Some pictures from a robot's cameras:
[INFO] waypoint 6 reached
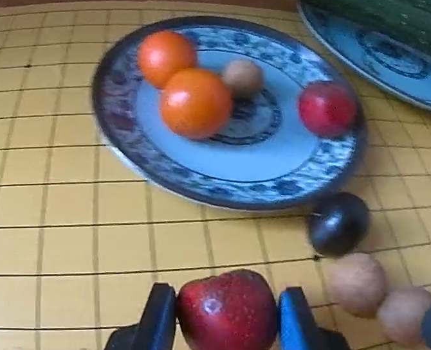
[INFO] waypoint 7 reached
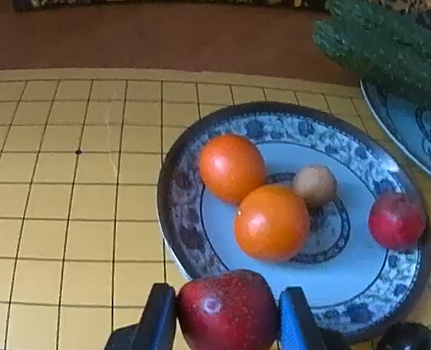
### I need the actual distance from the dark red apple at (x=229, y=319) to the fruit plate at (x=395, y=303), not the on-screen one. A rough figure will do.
The distance separating the dark red apple at (x=229, y=319) and the fruit plate at (x=395, y=303) is roughly 10 centimetres.

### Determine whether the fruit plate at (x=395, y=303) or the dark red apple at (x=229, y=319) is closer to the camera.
In the comparison between the fruit plate at (x=395, y=303) and the dark red apple at (x=229, y=319), the closer to the camera is the dark red apple.

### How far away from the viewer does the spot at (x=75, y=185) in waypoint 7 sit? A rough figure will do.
Measured from the camera, the spot at (x=75, y=185) in waypoint 7 is 20 centimetres away.

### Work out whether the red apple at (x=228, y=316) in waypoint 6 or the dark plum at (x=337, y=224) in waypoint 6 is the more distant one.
Looking at the red apple at (x=228, y=316) in waypoint 6 and the dark plum at (x=337, y=224) in waypoint 6, the one further back is the dark plum.

